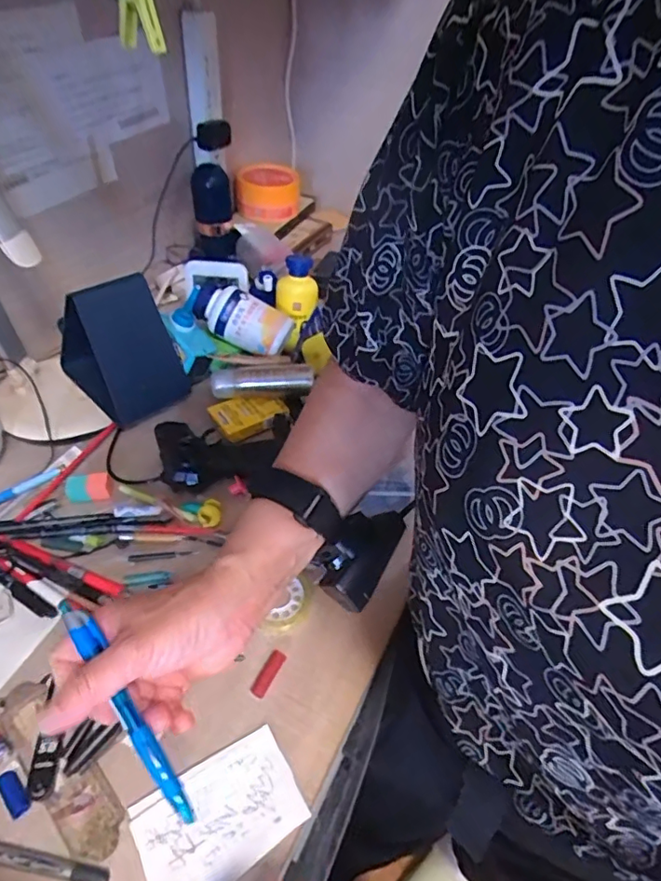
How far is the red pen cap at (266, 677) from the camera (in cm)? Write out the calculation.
Endpoints: (281, 651), (254, 697)
Physical size ≈ 4.4 cm
Size in pixels = √((281 − 254)² + (697 − 651)²) = 53 px
Focal length ≈ 530 px
Depth = focal length × physical size / size in pixels = 530 × 4.4 / 53 = 44.0 cm
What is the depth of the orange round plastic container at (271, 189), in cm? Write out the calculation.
Endpoints: (235, 193), (300, 193)
Physical size ≈ 11.8 cm
Size in pixels = 300 − 235 = 65 px
Depth = focal length × physical size / size in pixels = 530 × 11.8 / 65 = 96.2 cm
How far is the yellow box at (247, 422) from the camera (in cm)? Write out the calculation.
Endpoints: (215, 428), (287, 407)
Physical size ≈ 9.1 cm
Size in pixels = √((287 − 215)² + (428 − 407)²) = 75 px
Depth = focal length × physical size / size in pixels = 530 × 9.1 / 75 = 64.3 cm
